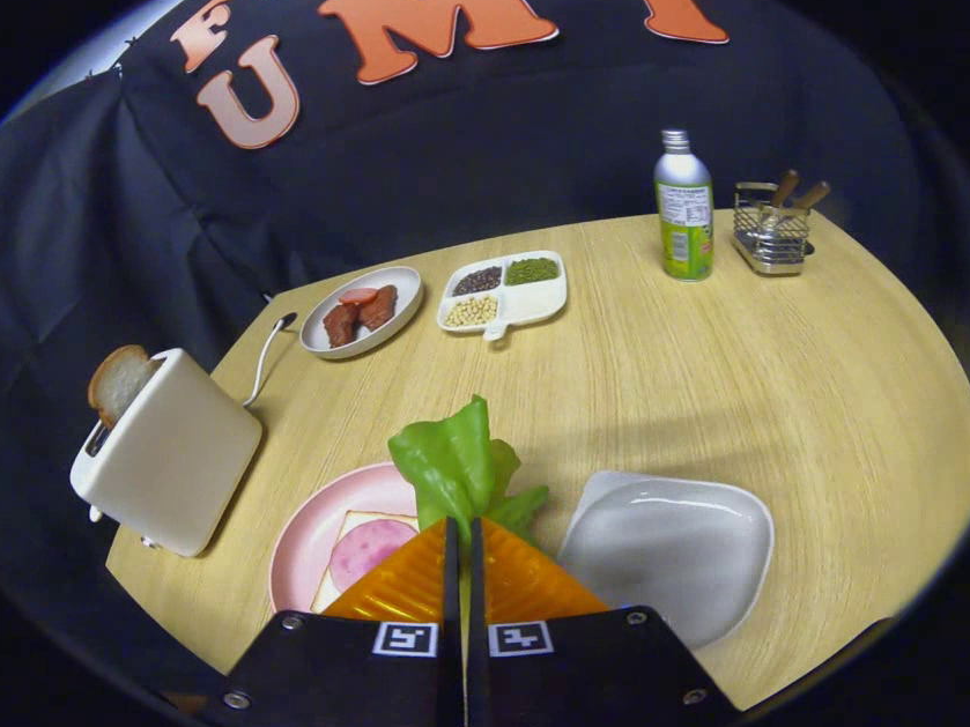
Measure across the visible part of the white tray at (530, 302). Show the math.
Actual size ≈ 16.5 cm
Edges: (435, 313), (566, 281)
Apparent size = sqrt((566 - 435)^2 + (313 - 281)^2) = 135 px
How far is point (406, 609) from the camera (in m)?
0.079
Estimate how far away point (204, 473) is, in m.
0.317
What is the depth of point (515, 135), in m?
0.537
